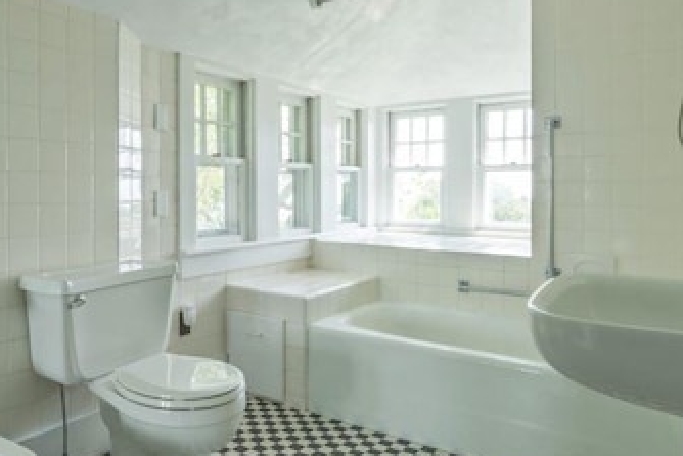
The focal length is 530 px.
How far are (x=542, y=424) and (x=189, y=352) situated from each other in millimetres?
1614

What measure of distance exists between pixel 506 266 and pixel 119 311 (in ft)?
6.40

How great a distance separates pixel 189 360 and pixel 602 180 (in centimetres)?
192

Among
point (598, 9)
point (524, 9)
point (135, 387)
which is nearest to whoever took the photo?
point (135, 387)

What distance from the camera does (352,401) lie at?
8.75 ft

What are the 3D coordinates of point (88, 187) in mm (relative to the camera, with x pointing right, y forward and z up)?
(-1068, 2089, 171)

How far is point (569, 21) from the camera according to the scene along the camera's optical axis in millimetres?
2561

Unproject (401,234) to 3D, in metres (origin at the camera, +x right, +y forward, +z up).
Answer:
(0.41, 4.22, -0.04)

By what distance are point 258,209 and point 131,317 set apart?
132 centimetres

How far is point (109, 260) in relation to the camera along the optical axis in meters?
2.20

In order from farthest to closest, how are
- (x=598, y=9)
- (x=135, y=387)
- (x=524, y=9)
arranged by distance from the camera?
(x=524, y=9) → (x=598, y=9) → (x=135, y=387)

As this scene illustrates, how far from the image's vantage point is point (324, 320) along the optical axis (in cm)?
286

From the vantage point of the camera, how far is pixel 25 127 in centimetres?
182

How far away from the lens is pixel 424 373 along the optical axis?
8.18ft

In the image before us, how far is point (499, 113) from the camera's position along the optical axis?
395 centimetres

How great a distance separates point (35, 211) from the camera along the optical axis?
1882 millimetres

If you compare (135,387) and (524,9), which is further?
(524,9)

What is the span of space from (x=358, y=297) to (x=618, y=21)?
6.04 ft

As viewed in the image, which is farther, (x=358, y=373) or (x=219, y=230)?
(x=219, y=230)

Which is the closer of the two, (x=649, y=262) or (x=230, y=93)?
(x=649, y=262)

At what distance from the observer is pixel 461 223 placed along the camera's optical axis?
403cm

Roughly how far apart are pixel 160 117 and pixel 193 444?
5.12ft

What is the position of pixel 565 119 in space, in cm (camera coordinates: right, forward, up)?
(97, 261, 50)
